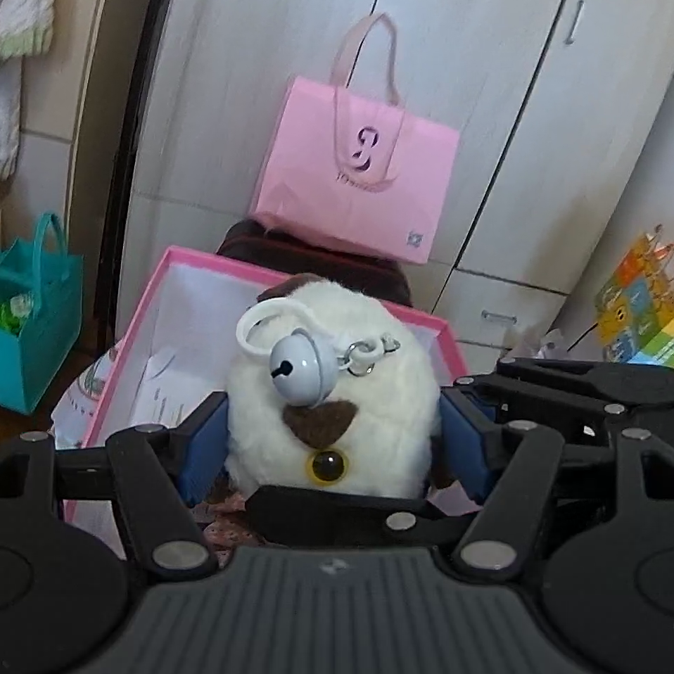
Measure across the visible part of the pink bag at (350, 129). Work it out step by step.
Real size ≈ 31.2 cm
Endpoints: (283, 110), (453, 158)
Apparent size = sqrt((453 - 283)^2 + (158 - 110)^2) = 177 px
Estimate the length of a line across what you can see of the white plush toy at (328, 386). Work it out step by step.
Real size ≈ 6.1 cm
Endpoints: (227, 385), (438, 389)
Apparent size = sqrt((438 - 227)^2 + (389 - 385)^2) = 211 px
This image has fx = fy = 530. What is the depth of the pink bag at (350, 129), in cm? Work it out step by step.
Depth = focal length * real size / apparent size = 530 * 31.2 / 177 = 93.4 cm
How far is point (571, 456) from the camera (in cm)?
9.5
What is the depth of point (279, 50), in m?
0.88
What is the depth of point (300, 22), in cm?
85.4
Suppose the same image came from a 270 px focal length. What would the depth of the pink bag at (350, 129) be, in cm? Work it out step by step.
Depth = focal length * real size / apparent size = 270 * 31.2 / 177 = 47.6 cm
